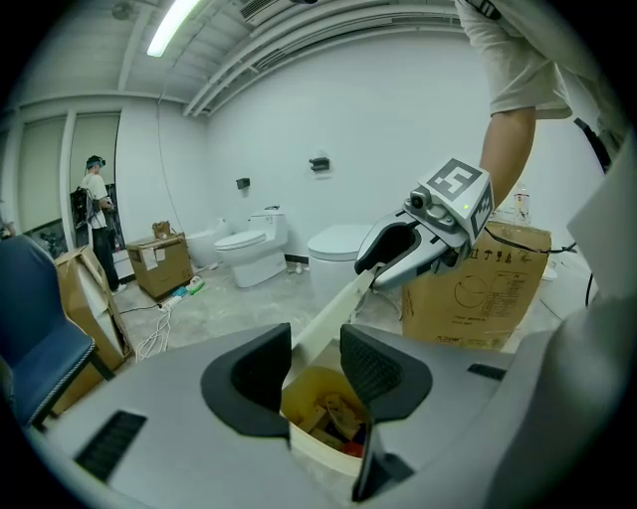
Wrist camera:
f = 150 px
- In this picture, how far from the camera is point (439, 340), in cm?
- Roughly 56.3 centimetres.
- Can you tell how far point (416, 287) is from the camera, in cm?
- 68.7 centimetres from the camera.
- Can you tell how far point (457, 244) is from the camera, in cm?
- Around 13.2 centimetres.
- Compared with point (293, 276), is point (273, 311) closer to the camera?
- yep
